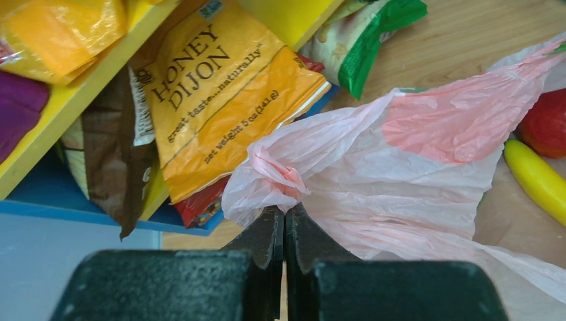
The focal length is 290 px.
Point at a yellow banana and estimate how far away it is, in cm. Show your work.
Location: (541, 182)
Opposite edges: (527, 193), (550, 167)
Apparent size = √((550 - 527)² + (193 - 167)²) = 35 px
True size ≈ 3.4 cm
Distance = focal length · true size / apparent size = 290 · 3.4 / 35 = 28.2 cm
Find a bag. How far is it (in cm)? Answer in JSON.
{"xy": [386, 167], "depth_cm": 16.4}
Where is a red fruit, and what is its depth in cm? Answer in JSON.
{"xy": [541, 127], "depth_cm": 28.3}
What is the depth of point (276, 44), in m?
0.26
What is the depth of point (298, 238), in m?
0.09
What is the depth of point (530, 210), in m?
0.31
